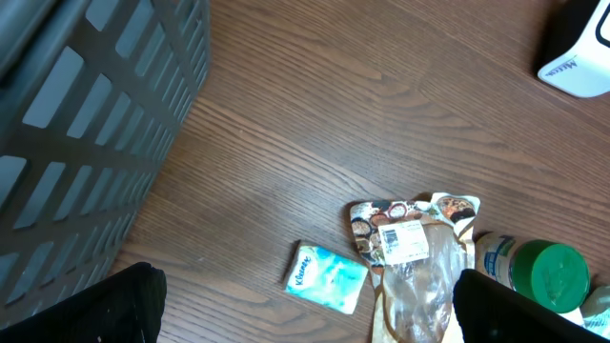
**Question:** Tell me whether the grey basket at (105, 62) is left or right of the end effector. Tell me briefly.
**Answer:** To grasp the grey basket at (105, 62), the jaws have to slide left.

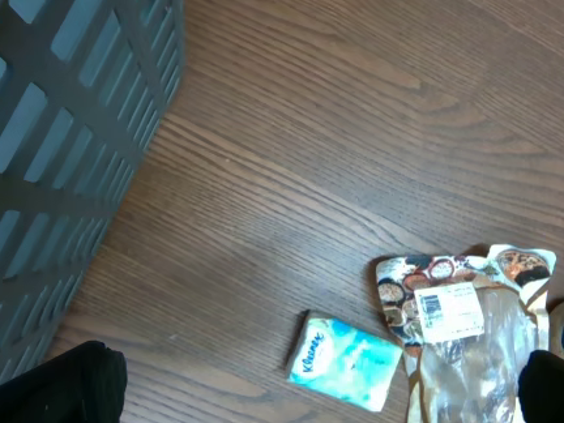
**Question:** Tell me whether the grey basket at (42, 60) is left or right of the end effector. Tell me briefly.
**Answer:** To grasp the grey basket at (42, 60), the jaws have to slide left.

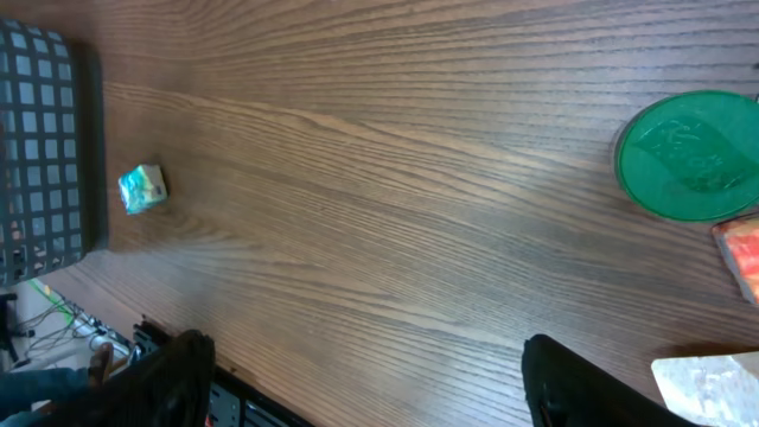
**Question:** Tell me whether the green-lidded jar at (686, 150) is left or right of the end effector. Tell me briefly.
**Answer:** To grasp the green-lidded jar at (686, 150), the jaws have to slide right.

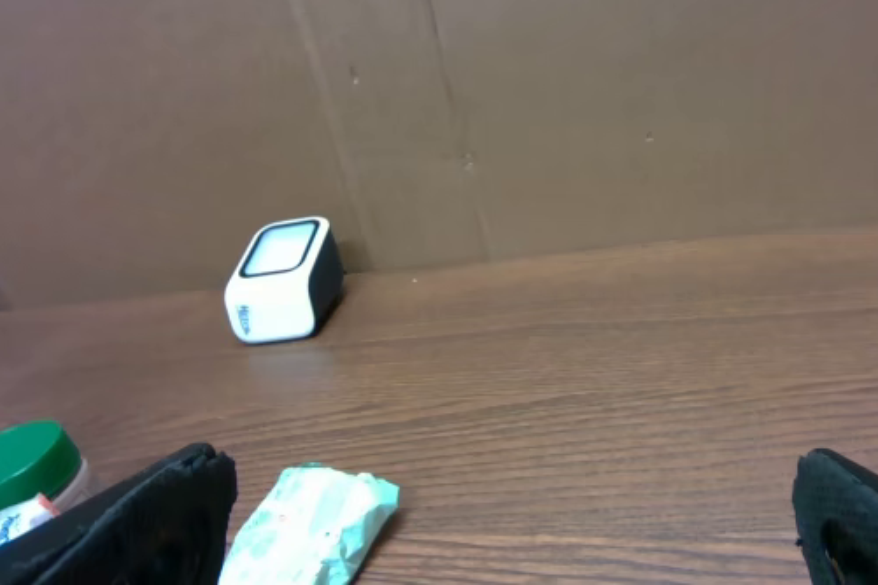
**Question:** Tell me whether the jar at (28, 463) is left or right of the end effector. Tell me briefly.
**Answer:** To grasp the jar at (28, 463), the jaws have to slide left.

